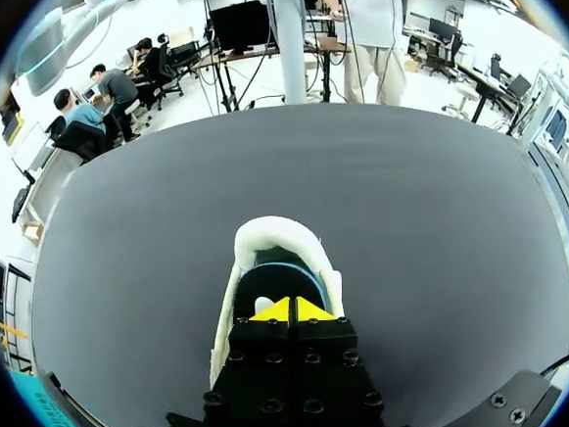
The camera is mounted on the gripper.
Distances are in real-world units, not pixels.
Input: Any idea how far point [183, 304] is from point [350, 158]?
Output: Somewhere around 29.0 cm.
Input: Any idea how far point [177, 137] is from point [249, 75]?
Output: Somewhere around 256.4 cm.
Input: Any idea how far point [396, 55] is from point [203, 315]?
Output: Somewhere around 136.8 cm.
